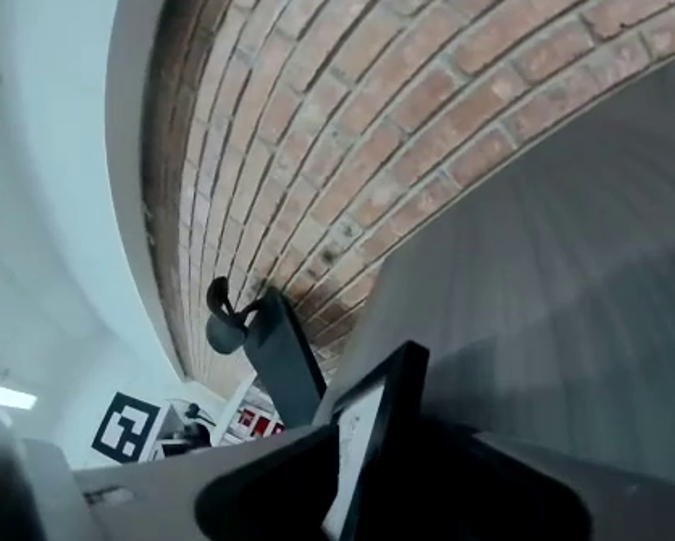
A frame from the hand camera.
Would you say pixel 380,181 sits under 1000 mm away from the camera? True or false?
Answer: True.
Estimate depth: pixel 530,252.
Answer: 14.9 cm.
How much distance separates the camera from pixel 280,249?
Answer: 64.8 cm.
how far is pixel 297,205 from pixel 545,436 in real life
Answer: 54.3 cm.
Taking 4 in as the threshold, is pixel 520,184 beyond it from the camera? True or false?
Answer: True.
